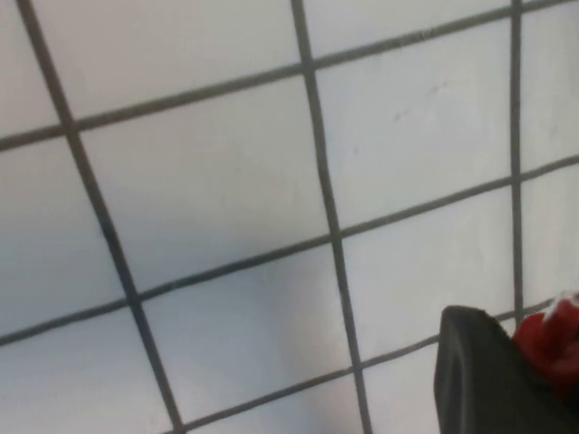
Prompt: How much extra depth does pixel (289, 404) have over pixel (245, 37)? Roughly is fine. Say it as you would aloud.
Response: Four centimetres.

